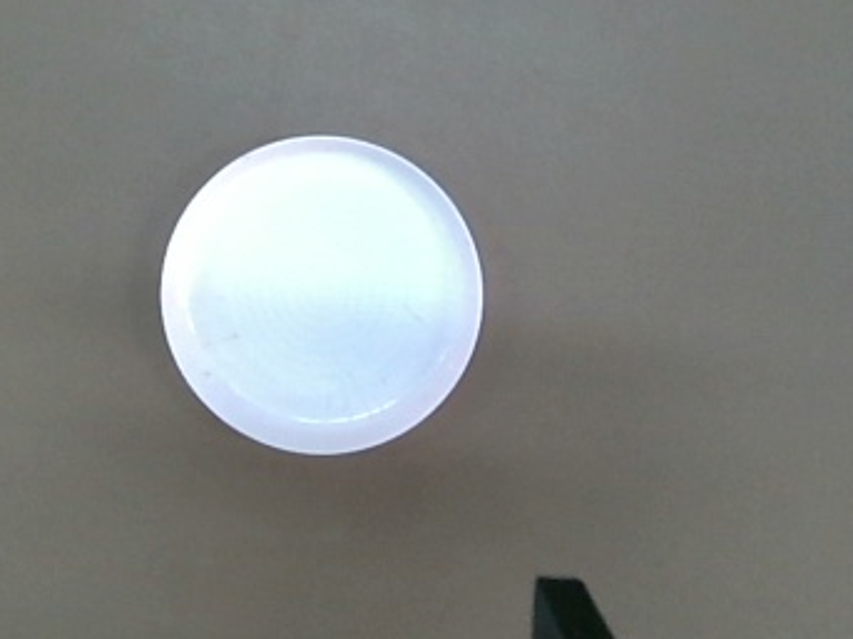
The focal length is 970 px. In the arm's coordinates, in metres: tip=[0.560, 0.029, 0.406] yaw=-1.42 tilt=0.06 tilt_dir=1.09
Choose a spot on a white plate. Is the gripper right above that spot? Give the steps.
White plate: pixel (319, 272)
Where the gripper would land: (333, 296)
Offset right in the picture ≈ -0.008 m
Offset up in the picture ≈ 0.015 m
Picture right, in the arm's axes = (cos(yaw), sin(yaw)) = (cos(-1.42), sin(-1.42)) = (0.150, -0.989)
Picture up, in the arm's axes = (-sin(yaw), cos(yaw)) = (0.989, 0.150)
Move = offset right · picture right + offset up · picture up = -0.008 · (0.150, -0.989) + 0.015 · (0.989, 0.150) = (0.014, 0.010) m
Goal = tip + move = (0.560, 0.029) + (0.014, 0.010) = (0.574, 0.039) m
Length of the move = √(0.014² + 0.010²) = 0.017 m
Lined up (within 0.02 m)? 0.017 < 0.02, so yes
